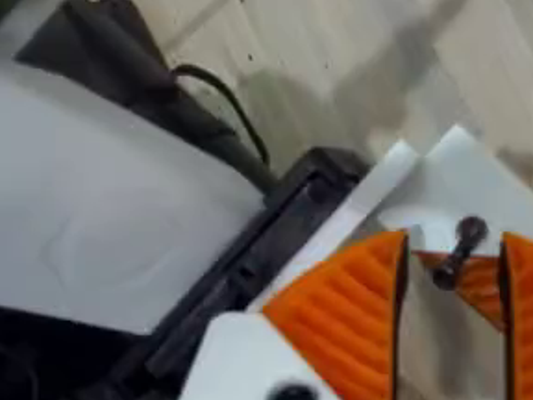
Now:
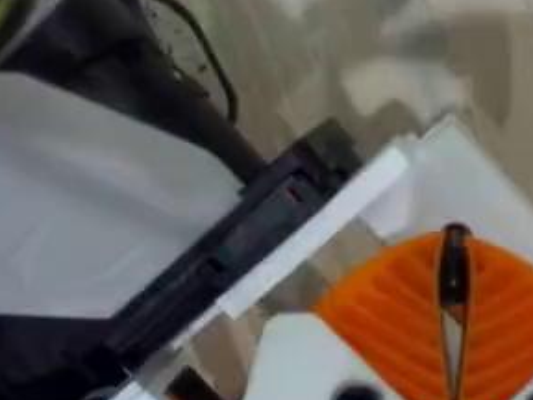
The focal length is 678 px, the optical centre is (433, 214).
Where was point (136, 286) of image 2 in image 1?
[169, 298]
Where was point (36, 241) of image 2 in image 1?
[72, 233]
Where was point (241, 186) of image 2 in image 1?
[262, 195]
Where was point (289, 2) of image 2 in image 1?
[319, 85]
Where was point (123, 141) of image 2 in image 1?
[149, 143]
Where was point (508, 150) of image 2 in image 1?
out of view
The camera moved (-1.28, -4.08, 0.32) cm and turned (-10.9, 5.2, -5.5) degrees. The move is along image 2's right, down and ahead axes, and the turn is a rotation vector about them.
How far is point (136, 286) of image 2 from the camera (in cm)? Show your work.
Match in image 1: (169, 298)
Lens distortion: small
With the camera's turn undone = (169, 298) rotated by (10.9, -5.2, 5.5) degrees = (95, 140)
Parallax in y = 140 - 286 = -146 px
Pixels from centre = 140 - 214 = -74 px
Depth = (focal length * move down - pixels from centre * move ahead) / parallax = (678 * (-4.08) - (-74) * 0.32) / (-146) = (-2766.24 - (-23.68)) / (-146) = -2742.56 / (-146) = 18.8 cm
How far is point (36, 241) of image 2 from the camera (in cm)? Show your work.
Match in image 1: (72, 233)
Lens distortion: small
With the camera's turn undone = (72, 233) rotated by (10.9, -5.2, 5.5) degrees = (-13, 60)
Parallax in y = 60 - 241 = -181 px
Pixels from centre = 60 - 214 = -154 px
Depth = (focal length * move down - pixels from centre * move ahead) / parallax = (678 * (-4.08) - (-154) * 0.32) / (-181) = (-2766.24 - (-49.28)) / (-181) = -2716.96 / (-181) = 15.0 cm
